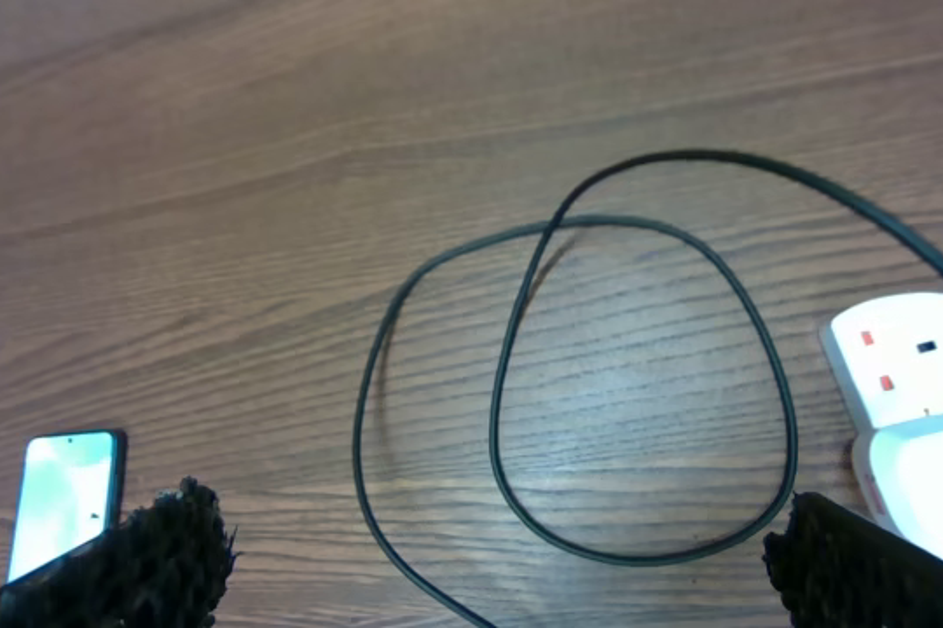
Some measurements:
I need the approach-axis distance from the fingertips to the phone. ~20.9 cm
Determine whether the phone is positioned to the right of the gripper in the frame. No
